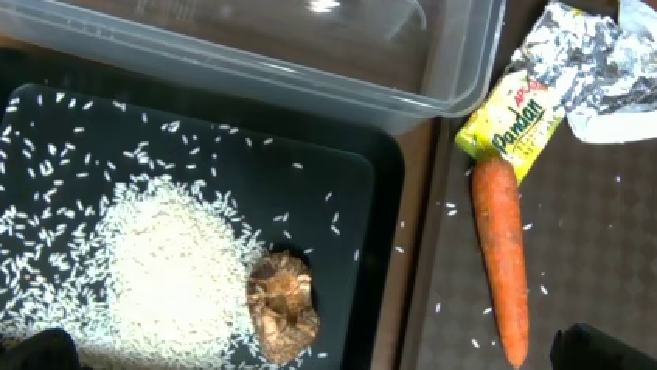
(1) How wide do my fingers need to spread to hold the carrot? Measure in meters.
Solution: 0.023
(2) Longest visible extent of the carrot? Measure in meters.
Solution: 0.134
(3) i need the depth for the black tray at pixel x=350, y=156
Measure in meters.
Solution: 0.343
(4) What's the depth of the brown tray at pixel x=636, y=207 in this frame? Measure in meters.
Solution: 0.356
